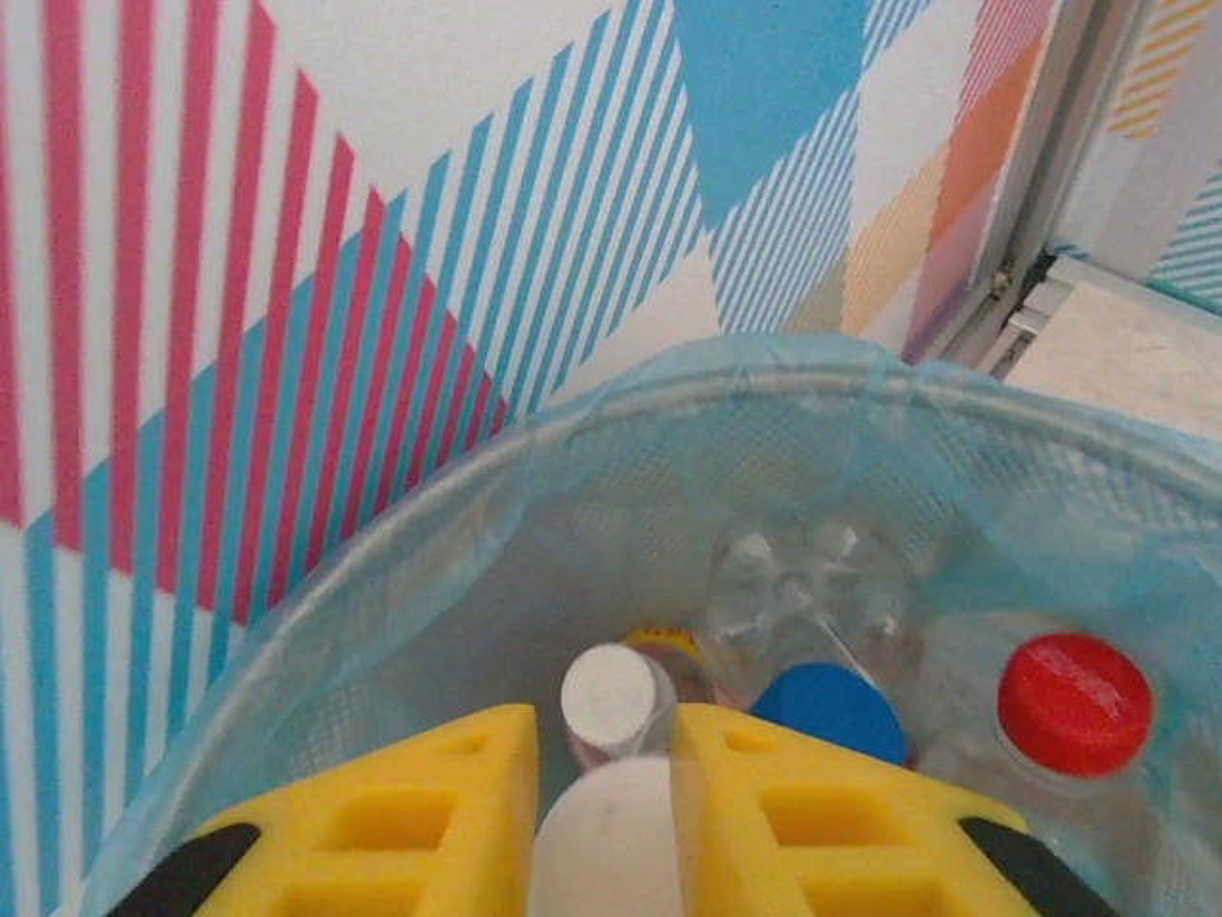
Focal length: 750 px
Q: How wide must the gripper open to fit around the white cap at (617, 692)? No need to be exact.
A: 0.03 metres
Q: How far into the scene is the bin at (566, 535), counting from the camera? No need to be exact.
A: It's roughly 0.22 metres from the lens.
Q: Is the red cap at (1075, 705) farther from the camera than the white cap at (617, 692), or is it the other way around?
A: The white cap lies farther out.
